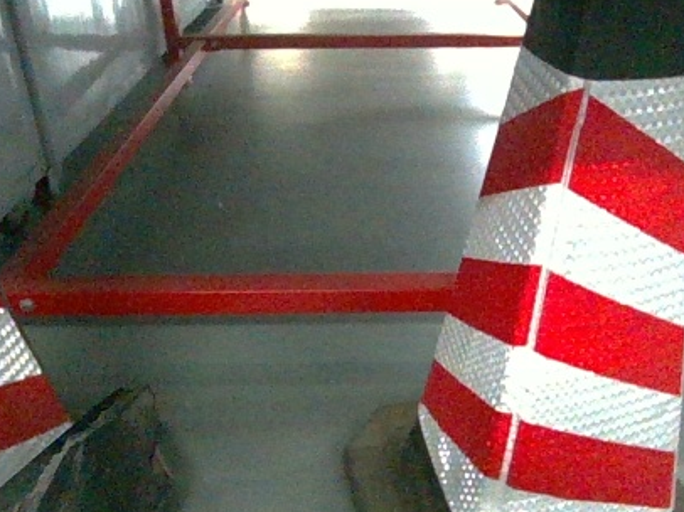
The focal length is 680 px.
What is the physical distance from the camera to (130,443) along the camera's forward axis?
0.095 metres

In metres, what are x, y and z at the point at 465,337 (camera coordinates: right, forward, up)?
(0.112, 0.611, -0.074)

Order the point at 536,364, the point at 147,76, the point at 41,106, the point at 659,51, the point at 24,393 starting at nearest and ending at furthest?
1. the point at 659,51
2. the point at 536,364
3. the point at 24,393
4. the point at 41,106
5. the point at 147,76

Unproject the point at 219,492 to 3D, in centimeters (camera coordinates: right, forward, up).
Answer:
(-13.9, 78.8, -27.2)

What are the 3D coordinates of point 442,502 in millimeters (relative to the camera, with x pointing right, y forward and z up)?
(101, 681, -249)

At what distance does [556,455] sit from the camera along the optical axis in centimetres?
55.4

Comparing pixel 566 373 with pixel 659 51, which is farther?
pixel 566 373

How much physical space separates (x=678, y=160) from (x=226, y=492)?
1.952 feet

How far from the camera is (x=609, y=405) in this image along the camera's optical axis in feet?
1.779

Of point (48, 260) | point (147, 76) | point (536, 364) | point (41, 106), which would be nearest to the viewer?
point (536, 364)

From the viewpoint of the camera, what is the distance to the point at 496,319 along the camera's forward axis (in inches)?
21.65

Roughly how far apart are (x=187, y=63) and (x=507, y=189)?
1.521 metres

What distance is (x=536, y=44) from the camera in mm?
483

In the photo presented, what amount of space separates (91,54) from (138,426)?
5.313ft

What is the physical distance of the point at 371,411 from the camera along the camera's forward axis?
891 millimetres

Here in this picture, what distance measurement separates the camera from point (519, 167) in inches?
19.99

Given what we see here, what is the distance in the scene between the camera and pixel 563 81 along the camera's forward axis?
44.8 centimetres

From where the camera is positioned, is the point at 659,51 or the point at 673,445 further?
the point at 673,445

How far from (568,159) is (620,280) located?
10.7 centimetres

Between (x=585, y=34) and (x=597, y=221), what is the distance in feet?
0.419

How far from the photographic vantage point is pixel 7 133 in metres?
1.188

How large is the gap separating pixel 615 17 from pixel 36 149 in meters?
1.150

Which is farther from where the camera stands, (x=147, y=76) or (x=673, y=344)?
(x=147, y=76)
